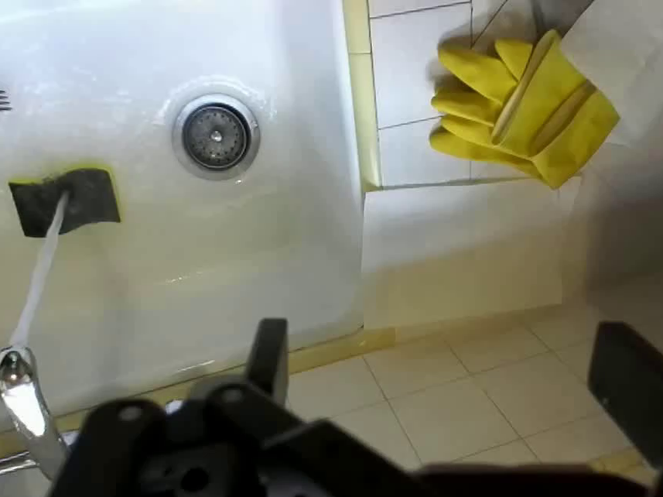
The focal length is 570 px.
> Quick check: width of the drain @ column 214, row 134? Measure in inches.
Around 4.3 inches across.
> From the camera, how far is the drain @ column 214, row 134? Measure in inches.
I'd estimate 29.0 inches.
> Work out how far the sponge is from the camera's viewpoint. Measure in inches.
27.7 inches or so.
